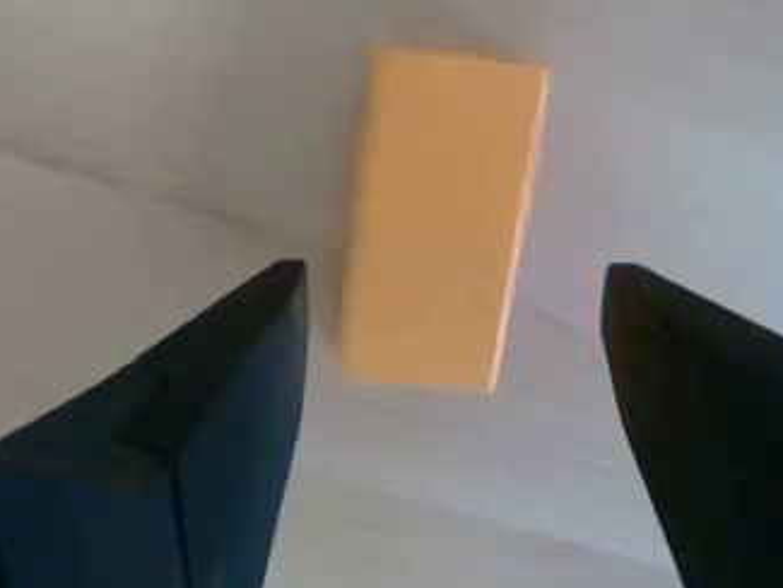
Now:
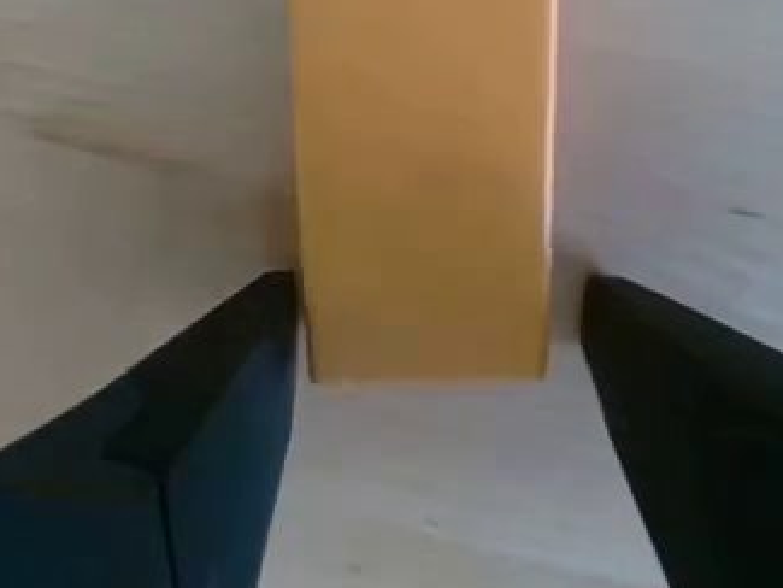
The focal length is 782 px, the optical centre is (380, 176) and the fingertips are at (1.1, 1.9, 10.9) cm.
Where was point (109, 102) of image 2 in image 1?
[218, 182]
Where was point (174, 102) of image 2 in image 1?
[263, 186]
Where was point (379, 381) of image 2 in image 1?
[390, 377]
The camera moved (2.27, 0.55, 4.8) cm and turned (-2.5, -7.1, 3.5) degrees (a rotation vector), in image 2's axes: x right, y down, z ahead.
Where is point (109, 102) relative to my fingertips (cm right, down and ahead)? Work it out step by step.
Match in image 1: (218, 182)
Lens distortion: small
Without the rotation = (218, 182) rotated by (2.5, 7.1, -3.5) degrees = (317, 155)
Disparity in x = 317 - 109 = 208 px
Pixels from centre = 317 - 380 = -63 px
Depth = (focal length * move right - pixels from centre * move ahead) / disparity = (782 * 2.27 - (-63) * 4.8) / 208 = (1775.14 - (-302.4)) / 208 = 2077.54 / 208 = 10.0 cm
Right of the camera = (x - centre x) * depth / focal length = (109 - 380) * 10.0 / 782 = -3.5 cm
Down from the camera = (y - centre y) * depth / focal length = (102 - 176) * 10.0 / 782 = -0.9 cm
From the fingertips = (right, down, depth) - fingertips = (-3.5, -0.9, 10.0) - (1.1, 1.9, 10.9) = (-4.6, -2.8, -0.9) cm
If I closed now, would that point be between the fingertips? no
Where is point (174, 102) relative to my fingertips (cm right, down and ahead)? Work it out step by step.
Match in image 1: (263, 186)
Lens distortion: small
Without the rotation = (263, 186) rotated by (2.5, 7.1, -3.5) degrees = (360, 156)
Disparity in x = 360 - 174 = 186 px
Pixels from centre = 360 - 380 = -20 px
Depth = (focal length * move right - pixels from centre * move ahead) / disparity = (782 * 2.27 - (-20) * 4.8) / 186 = (1775.14 - (-96)) / 186 = 1871.14 / 186 = 10.1 cm
Right of the camera = (x - centre x) * depth / focal length = (174 - 380) * 10.1 / 782 = -2.7 cm
Down from the camera = (y - centre y) * depth / focal length = (102 - 176) * 10.1 / 782 = -1.0 cm
From the fingertips = (right, down, depth) - fingertips = (-2.7, -1.0, 10.1) - (1.1, 1.9, 10.9) = (-3.8, -2.9, -0.8) cm
If I closed now, would that point be between the fingertips? no
